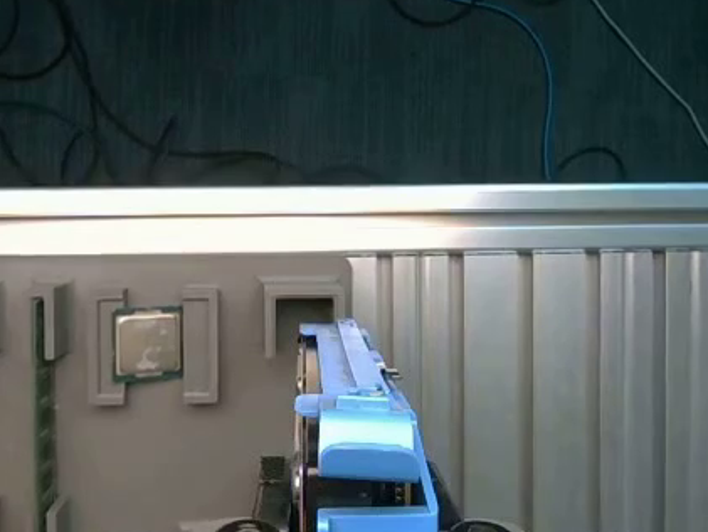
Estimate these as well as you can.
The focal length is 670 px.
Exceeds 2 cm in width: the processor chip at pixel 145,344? Yes.
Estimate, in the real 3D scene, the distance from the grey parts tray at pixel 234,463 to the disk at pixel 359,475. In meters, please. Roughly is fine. 0.25 m.
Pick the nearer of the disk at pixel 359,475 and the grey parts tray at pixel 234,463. The disk.
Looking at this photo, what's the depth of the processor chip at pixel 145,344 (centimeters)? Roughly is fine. 34 cm.
